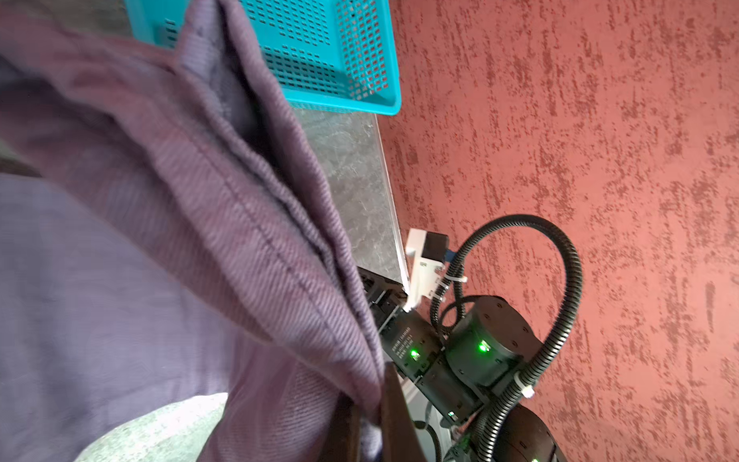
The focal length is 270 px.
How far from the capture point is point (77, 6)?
265 millimetres

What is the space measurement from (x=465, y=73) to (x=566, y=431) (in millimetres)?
655

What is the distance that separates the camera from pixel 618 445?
0.462 metres

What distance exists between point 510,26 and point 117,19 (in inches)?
20.60

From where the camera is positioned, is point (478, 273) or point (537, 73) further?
point (478, 273)

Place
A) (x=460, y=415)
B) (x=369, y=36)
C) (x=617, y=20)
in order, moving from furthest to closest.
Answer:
1. (x=369, y=36)
2. (x=617, y=20)
3. (x=460, y=415)

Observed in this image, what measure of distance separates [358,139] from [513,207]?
1.023 ft

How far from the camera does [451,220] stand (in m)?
0.570

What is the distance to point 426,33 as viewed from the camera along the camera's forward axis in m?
0.513

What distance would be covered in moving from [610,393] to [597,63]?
19.09 inches

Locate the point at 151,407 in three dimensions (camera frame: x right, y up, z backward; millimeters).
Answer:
(-233, -175, -289)

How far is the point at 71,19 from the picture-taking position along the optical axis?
0.261 m

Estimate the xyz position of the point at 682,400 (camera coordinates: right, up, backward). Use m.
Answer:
(0.452, -0.228, -0.392)

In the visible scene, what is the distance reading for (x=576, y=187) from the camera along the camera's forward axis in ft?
1.361

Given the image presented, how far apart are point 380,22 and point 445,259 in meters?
0.388

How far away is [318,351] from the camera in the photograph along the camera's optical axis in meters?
0.078

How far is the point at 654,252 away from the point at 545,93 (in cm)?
26.2

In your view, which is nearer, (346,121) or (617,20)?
(617,20)

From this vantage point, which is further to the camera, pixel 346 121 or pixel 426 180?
pixel 426 180

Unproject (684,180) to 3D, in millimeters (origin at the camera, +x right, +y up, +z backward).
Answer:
(399, 60, -339)

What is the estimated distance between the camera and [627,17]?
338mm

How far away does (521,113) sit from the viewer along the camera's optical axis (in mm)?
439

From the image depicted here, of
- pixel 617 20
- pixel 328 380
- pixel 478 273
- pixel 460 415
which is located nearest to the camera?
pixel 328 380
